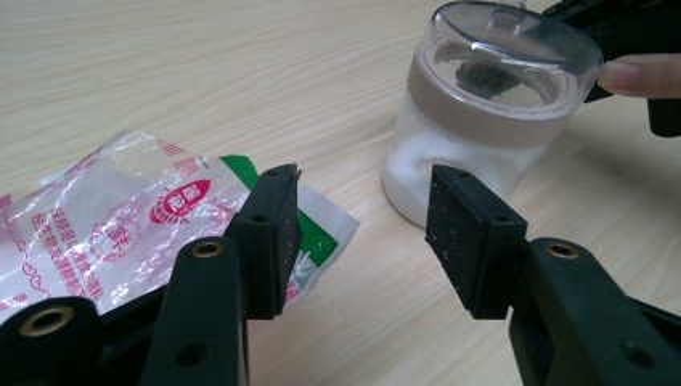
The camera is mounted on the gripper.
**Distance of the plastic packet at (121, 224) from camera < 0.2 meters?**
yes

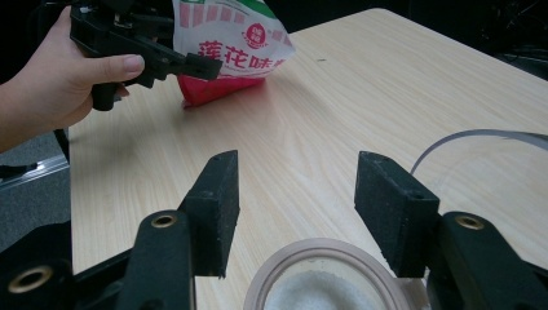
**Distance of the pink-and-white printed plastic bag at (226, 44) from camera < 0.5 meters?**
yes

